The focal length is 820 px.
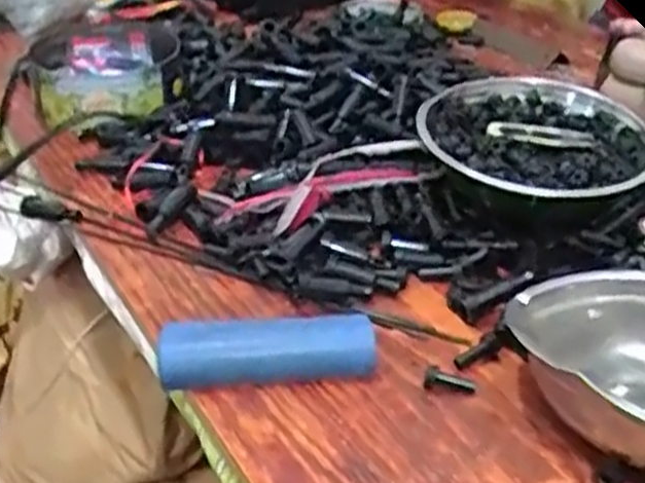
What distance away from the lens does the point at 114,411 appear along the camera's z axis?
0.962m

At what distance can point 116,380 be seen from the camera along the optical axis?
95.4 cm

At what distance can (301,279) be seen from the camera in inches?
27.03

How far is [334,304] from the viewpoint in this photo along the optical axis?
700 millimetres

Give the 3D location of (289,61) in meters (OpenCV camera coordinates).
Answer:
(-0.040, -0.221, 0.998)

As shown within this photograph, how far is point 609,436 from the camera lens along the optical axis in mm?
540

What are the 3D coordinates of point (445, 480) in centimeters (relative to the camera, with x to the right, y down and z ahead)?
(8.2, 15.8, 54.0)

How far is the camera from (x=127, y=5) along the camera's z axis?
1398mm

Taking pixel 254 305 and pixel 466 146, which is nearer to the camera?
pixel 254 305

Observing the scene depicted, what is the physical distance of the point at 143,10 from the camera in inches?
53.64

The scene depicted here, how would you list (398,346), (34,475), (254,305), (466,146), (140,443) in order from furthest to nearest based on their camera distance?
(34,475) → (140,443) → (466,146) → (254,305) → (398,346)

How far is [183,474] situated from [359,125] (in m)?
0.455

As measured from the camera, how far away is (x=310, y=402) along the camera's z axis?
0.604 metres

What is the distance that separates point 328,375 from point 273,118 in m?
0.399

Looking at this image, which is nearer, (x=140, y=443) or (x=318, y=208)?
(x=318, y=208)

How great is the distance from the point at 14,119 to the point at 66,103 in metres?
0.130

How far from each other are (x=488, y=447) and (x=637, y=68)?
0.469 meters

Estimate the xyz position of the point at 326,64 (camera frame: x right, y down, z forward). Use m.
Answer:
(0.005, -0.217, 0.996)

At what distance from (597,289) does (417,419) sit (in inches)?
6.85

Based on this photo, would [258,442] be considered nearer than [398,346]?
Yes

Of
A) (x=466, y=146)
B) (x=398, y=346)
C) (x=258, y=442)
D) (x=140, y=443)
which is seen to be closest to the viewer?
(x=258, y=442)

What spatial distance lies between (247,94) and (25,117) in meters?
0.344

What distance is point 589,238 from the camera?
28.31 inches
